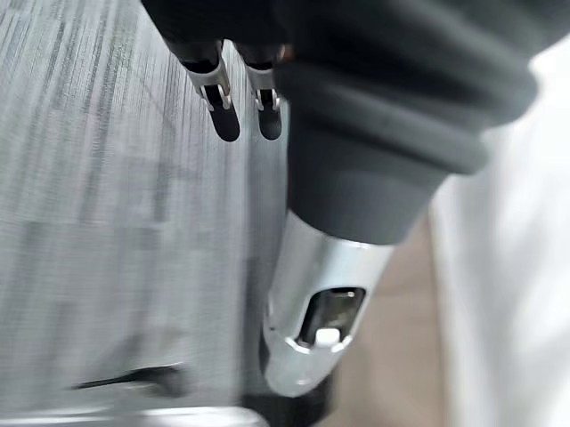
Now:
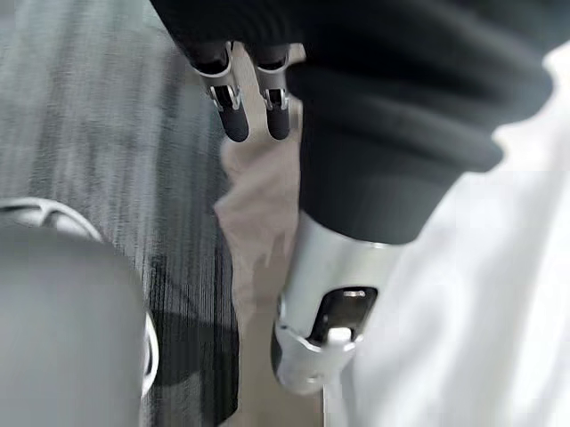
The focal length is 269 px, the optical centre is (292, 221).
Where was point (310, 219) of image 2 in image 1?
on the gripper
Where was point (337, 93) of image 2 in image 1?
on the gripper
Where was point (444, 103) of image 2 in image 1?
on the gripper
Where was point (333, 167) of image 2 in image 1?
on the gripper
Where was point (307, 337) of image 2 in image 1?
on the gripper
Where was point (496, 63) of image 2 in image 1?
on the gripper
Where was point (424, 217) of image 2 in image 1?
on the gripper
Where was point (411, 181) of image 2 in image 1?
on the gripper
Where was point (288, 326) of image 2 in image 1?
on the gripper
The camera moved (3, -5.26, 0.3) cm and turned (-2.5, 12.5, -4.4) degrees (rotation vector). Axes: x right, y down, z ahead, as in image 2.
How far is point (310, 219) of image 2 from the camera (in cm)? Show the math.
Match in image 1: it moves with the camera, so can't triangulate
Estimated depth ≈ 7.2 cm
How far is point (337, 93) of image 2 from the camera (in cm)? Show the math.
Match in image 1: it moves with the camera, so can't triangulate
Estimated depth ≈ 5.5 cm
